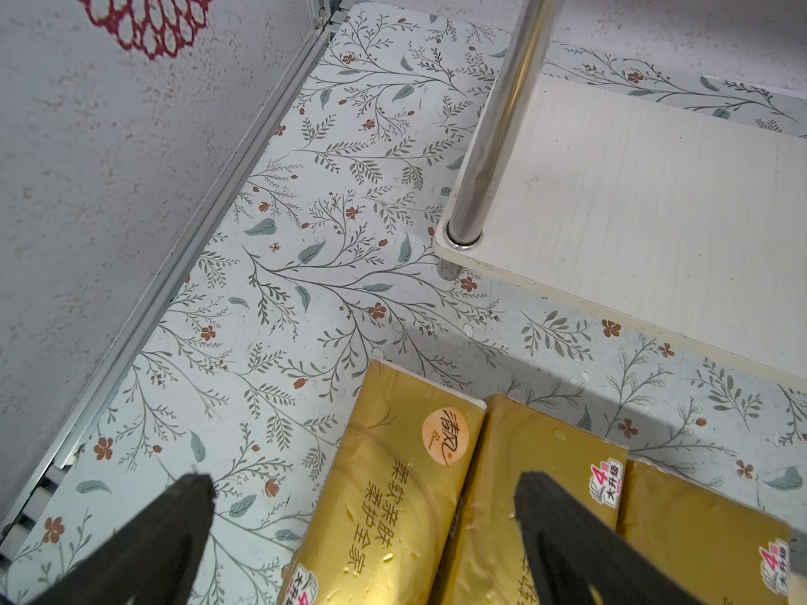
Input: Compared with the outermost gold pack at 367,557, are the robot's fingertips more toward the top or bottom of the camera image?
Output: Top.
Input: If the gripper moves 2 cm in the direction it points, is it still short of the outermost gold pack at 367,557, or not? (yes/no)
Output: Yes.
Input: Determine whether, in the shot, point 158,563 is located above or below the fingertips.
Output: Below.
